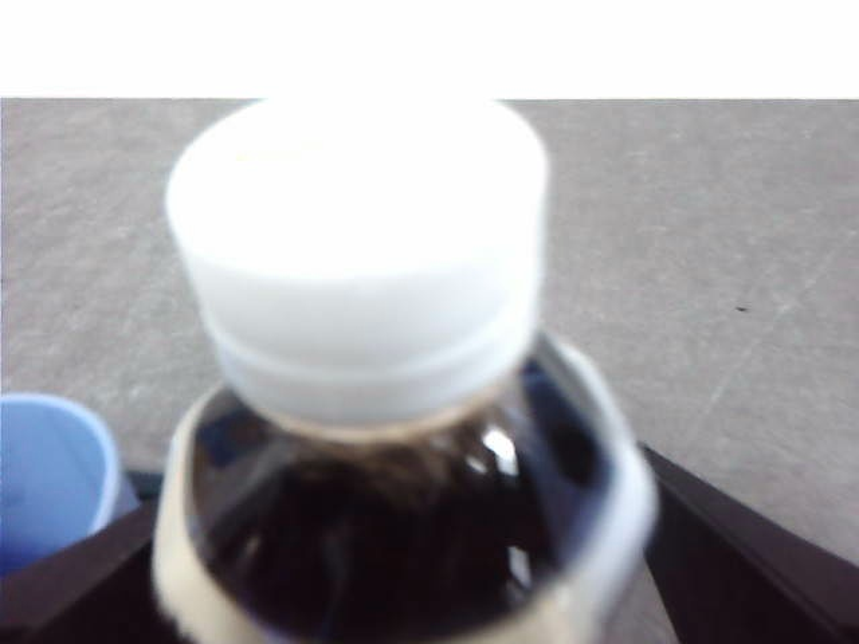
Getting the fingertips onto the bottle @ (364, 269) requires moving 0.015 metres left, 0.040 metres up and 0.007 metres forward.
